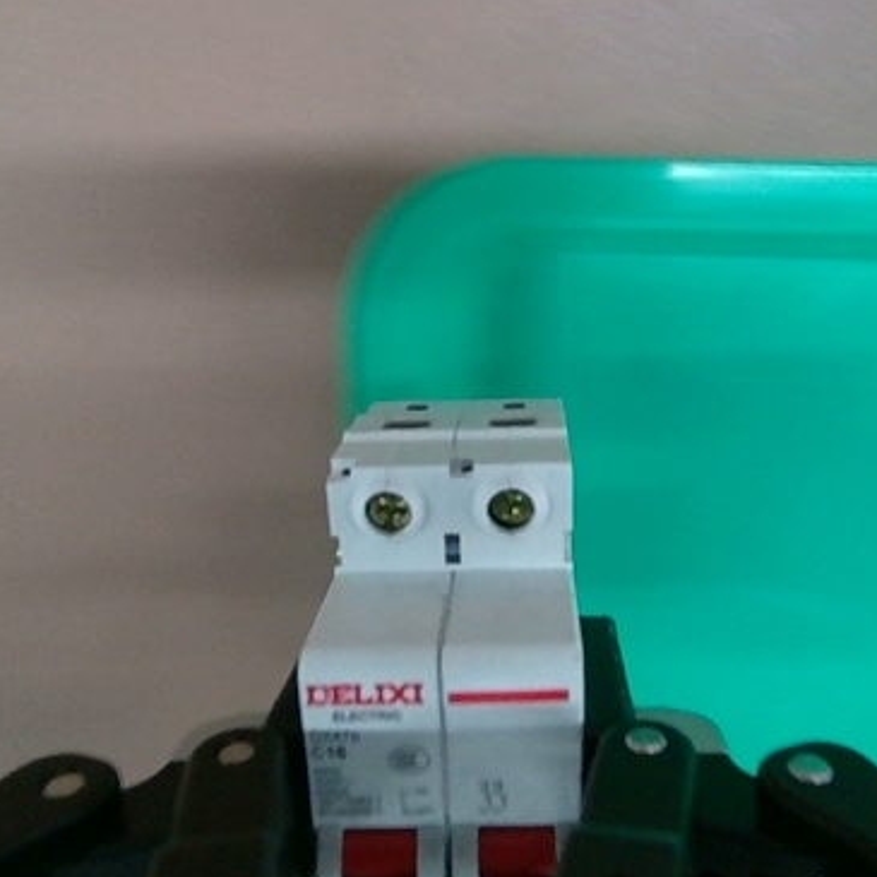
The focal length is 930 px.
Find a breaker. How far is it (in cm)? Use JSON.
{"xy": [440, 661], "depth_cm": 12.0}
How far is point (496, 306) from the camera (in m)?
0.21
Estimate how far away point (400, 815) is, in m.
0.12
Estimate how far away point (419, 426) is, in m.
0.16
